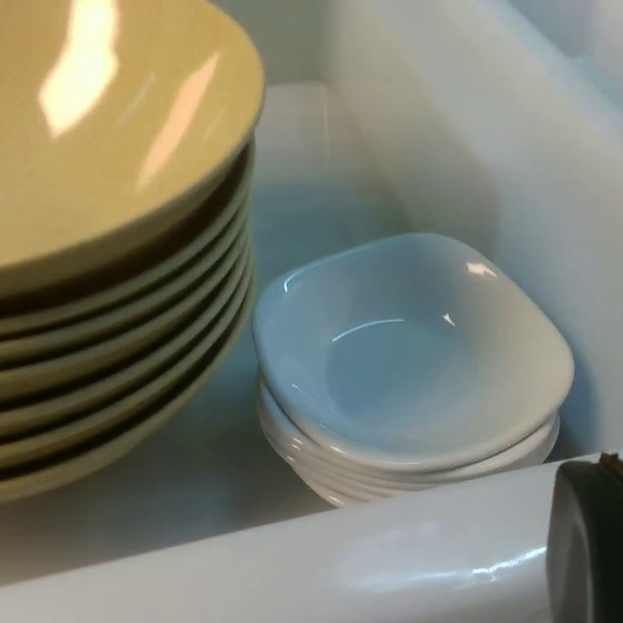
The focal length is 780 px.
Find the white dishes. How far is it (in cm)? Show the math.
Position in the image: (415, 354)
Edges: (278, 401), (540, 310)
Size in the image = sqrt((540 - 278)^2 + (401 - 310)^2) = 277 px
True size: about 12.5 cm
Depth = focal length * true size / size in the image = 780 * 12.5 / 277 = 35.2 cm
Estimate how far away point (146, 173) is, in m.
0.345
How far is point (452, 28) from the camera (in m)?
0.419
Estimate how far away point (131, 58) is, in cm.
35.2
